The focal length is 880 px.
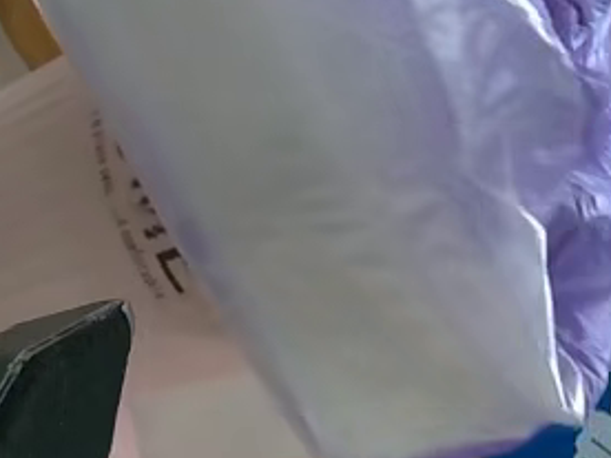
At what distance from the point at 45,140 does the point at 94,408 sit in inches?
2.89

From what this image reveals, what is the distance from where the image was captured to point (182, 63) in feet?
0.345

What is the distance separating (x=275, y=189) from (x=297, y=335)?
0.91 inches

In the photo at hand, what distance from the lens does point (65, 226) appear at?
150mm

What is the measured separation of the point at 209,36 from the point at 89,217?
0.054m

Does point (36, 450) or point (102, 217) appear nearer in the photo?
point (36, 450)

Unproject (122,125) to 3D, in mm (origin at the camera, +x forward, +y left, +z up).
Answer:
(115, 24, 14)

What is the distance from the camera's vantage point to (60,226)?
150 mm

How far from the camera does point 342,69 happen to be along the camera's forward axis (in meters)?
0.097

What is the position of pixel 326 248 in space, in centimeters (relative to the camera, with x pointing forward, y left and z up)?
(11.3, -0.3, -0.3)

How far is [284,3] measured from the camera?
0.096 meters

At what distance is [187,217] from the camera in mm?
118

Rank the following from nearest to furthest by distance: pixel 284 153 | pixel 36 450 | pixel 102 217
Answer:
pixel 36 450 → pixel 284 153 → pixel 102 217

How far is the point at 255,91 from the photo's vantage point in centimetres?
10.2

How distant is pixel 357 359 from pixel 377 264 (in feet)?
0.053

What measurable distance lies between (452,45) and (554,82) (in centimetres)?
1.6

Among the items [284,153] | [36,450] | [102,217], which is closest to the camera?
[36,450]

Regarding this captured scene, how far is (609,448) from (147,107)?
13.95 inches

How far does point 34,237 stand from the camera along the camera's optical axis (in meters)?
0.154

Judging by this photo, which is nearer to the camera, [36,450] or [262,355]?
[36,450]

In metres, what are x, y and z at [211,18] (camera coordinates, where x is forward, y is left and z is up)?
(0.101, 0.011, 0.024)

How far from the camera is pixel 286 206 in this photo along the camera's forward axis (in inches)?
4.33
